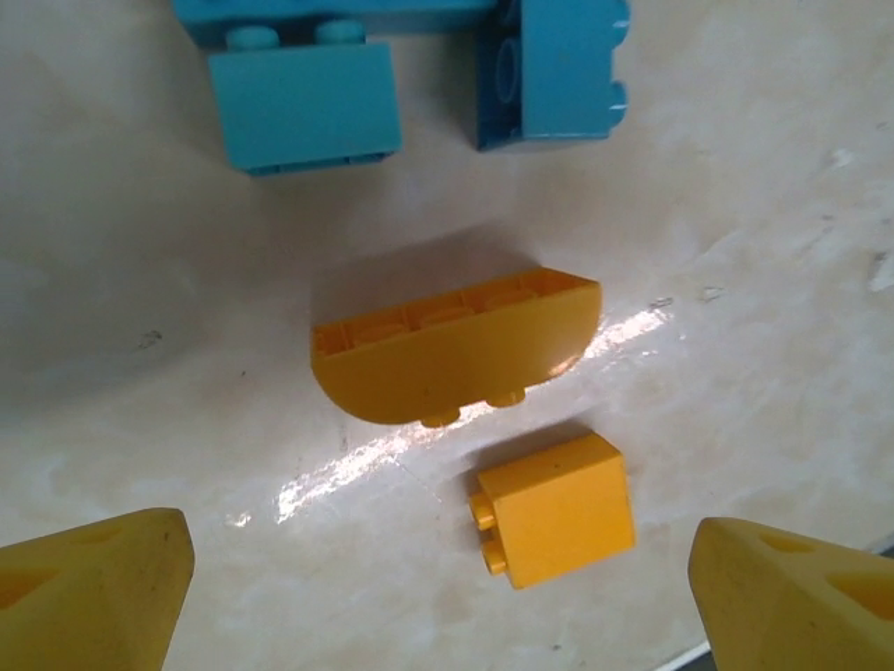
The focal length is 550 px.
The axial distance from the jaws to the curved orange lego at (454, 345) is 0.033 metres.
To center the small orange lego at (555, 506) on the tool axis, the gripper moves 0.031 metres to the right and 0.034 metres down.
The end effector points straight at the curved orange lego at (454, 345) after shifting 0.002 metres to the right and 0.021 metres up.
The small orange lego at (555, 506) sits 0.149 metres from the camera.
